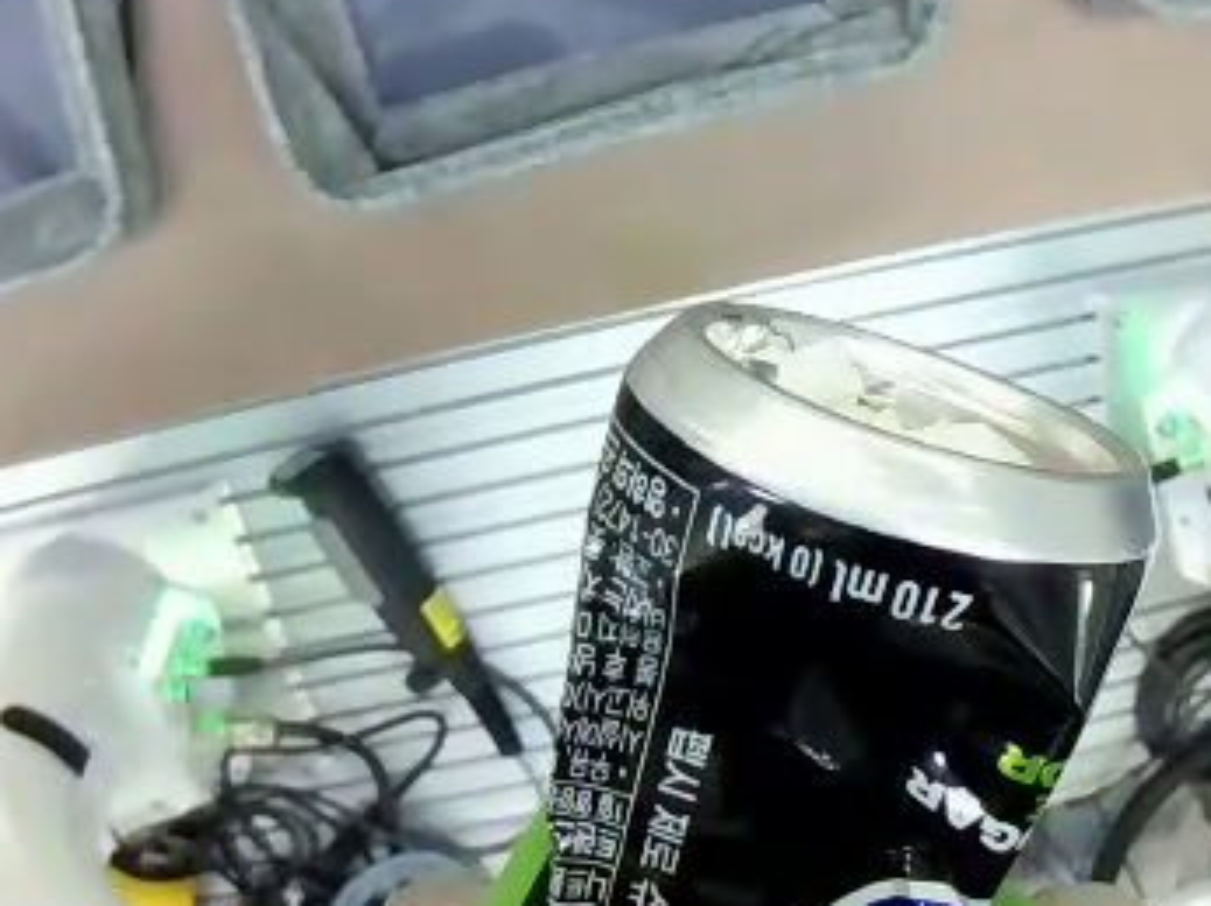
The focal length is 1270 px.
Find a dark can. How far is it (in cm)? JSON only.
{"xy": [866, 557], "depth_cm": 9.5}
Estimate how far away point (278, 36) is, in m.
0.50
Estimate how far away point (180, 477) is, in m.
0.78
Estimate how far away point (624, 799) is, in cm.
10.6
